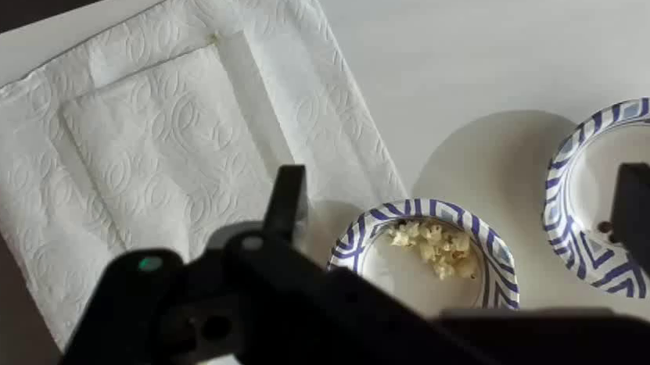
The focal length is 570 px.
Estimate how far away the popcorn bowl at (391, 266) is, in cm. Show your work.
Actual size ≈ 13.7 cm
Edge pixels: (357, 219), (517, 299)
Apparent size = sqrt((517 - 357)^2 + (299 - 219)^2) = 179 px
Depth = focal length * actual size / apparent size = 570 * 13.7 / 179 = 43.6 cm
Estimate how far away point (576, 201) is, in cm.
44.0
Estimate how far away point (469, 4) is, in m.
0.437
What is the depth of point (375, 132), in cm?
46.3
